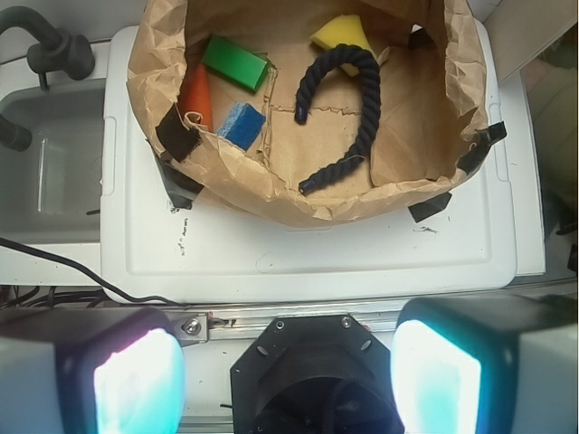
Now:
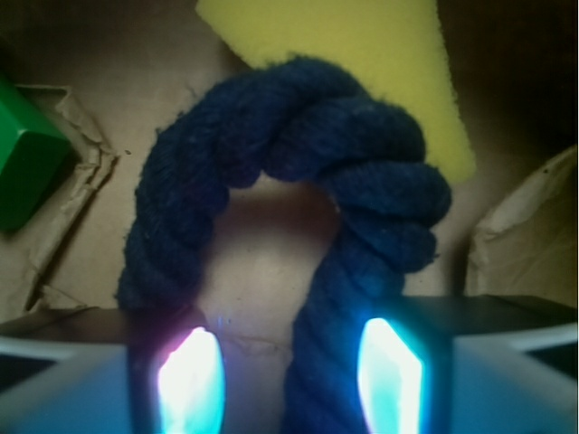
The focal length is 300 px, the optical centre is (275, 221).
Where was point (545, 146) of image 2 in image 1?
[391, 45]
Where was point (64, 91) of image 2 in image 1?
[260, 54]
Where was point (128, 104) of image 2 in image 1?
[275, 55]
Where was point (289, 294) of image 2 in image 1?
[328, 94]
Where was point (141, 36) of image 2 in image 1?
[275, 35]
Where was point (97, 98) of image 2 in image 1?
[266, 55]
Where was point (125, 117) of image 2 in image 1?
[276, 59]
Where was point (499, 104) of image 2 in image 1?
[376, 36]
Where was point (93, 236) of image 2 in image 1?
[277, 90]
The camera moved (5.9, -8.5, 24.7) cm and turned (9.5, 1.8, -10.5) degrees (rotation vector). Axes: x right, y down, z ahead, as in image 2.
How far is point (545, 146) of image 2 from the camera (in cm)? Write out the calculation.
Match in image 1: (391, 45)
Lens distortion: too large to triangulate
Estimated depth: about 7.8 cm
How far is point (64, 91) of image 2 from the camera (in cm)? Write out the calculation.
Match in image 1: (260, 54)
Lens distortion: too large to triangulate
Estimated depth: about 7.6 cm
